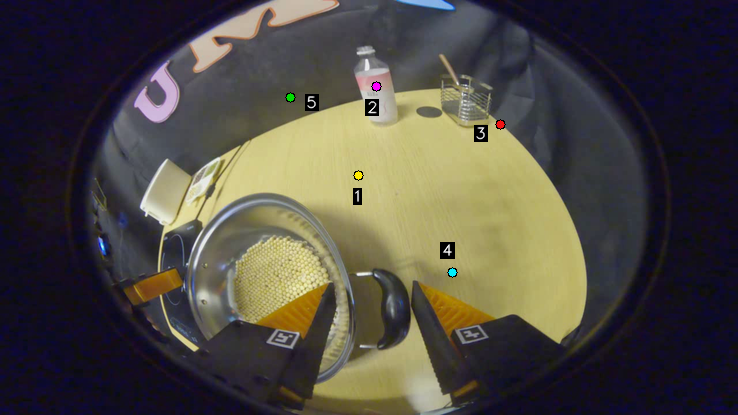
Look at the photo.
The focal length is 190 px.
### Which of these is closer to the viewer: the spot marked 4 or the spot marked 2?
the spot marked 4

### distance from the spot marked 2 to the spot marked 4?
33.3 cm

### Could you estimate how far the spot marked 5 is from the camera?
35.8 cm

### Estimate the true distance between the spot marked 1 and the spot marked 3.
33.0 cm

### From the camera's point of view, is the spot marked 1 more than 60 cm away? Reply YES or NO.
NO

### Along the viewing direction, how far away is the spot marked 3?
27.8 cm

